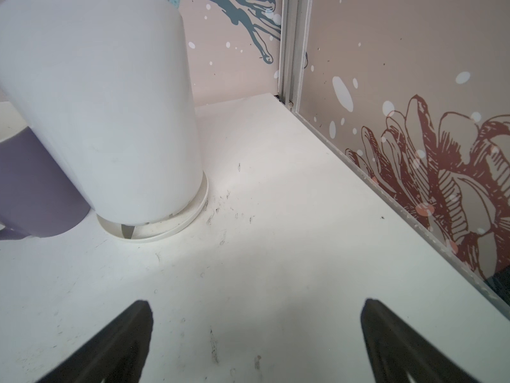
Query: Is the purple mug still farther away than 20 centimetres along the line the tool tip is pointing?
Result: no
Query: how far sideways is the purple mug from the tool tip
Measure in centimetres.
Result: left: 19.5
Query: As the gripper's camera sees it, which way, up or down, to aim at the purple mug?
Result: up
